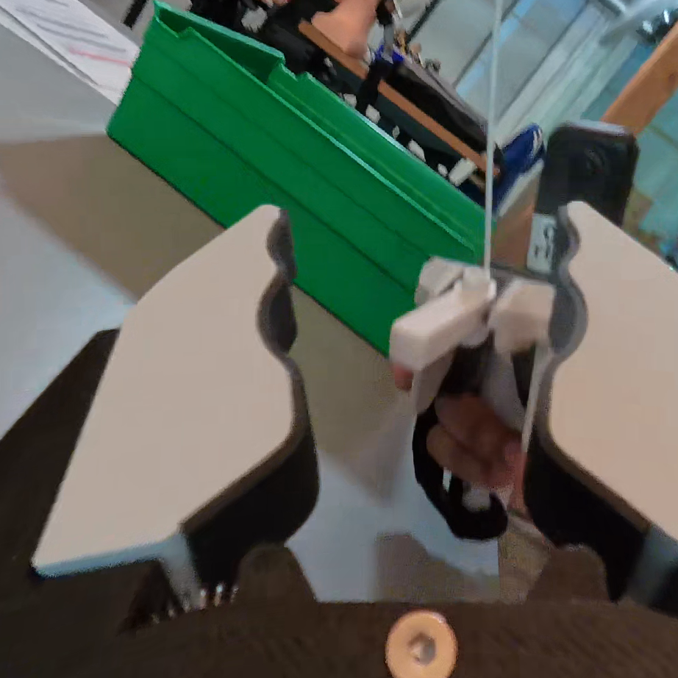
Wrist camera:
is the spot at pixel (354, 567) behind the spot at pixel (291, 451) depth-wise

Yes.

I want the one farther from the camera, the spot at pixel (51, 348) or the spot at pixel (51, 195). Use a full sentence.

Of the spot at pixel (51, 348) and the spot at pixel (51, 195), the one with the larger depth is the spot at pixel (51, 195).

Looking at this photo, what's the depth of the spot at pixel (218, 593)? Use a full sentence.

From where the picture was taken, the spot at pixel (218, 593) is about 0.077 metres away.

How far does the spot at pixel (215, 337) lie from the point of view of this shot? Use a full sentence.

Measured from the camera, the spot at pixel (215, 337) is 0.093 metres away.

Checking: how far is the spot at pixel (517, 429) from my camera right now? Use a full sentence.

The spot at pixel (517, 429) appears at a camera distance of 0.255 metres.

